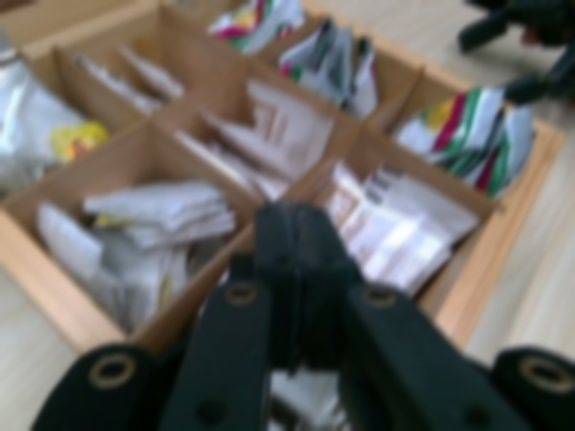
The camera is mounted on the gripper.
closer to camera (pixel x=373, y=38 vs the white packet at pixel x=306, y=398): The white packet at pixel x=306, y=398.
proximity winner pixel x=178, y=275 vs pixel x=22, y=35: Pixel x=178, y=275.
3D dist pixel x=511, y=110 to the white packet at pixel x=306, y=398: 8 inches.
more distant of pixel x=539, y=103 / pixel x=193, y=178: Pixel x=539, y=103.
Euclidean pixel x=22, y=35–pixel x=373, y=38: 8 inches.
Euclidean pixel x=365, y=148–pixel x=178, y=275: 4 inches.
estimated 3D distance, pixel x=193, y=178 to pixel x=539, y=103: 13 inches.
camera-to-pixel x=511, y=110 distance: 9 inches.
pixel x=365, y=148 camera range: 8 inches.
